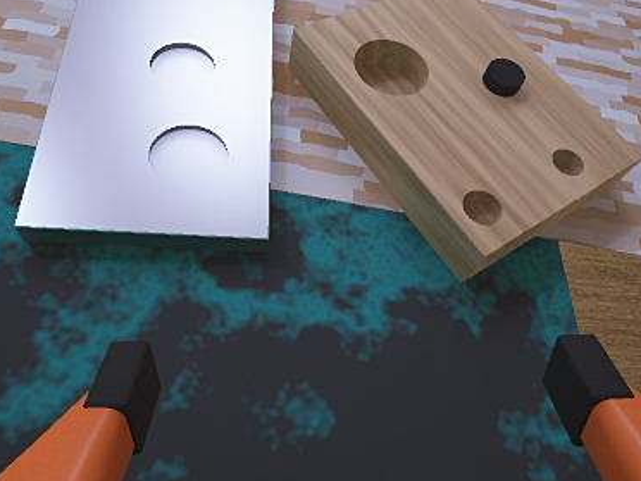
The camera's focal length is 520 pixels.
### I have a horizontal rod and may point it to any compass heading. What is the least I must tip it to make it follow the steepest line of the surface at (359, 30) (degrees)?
0

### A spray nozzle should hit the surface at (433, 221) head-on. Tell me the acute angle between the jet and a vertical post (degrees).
90

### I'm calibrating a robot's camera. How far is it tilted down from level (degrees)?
59

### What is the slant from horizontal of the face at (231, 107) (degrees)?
0

